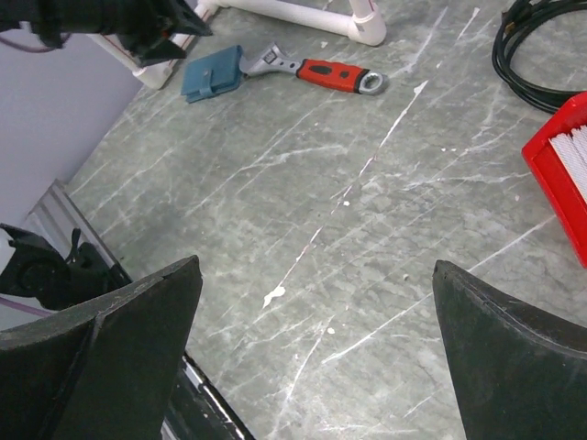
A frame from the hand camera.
What's the fingertip-to-target distance if the target is the red bin located at x=566, y=211? Use inches. Reply in plain English.

The red bin located at x=566, y=211 is 10.6 inches away.

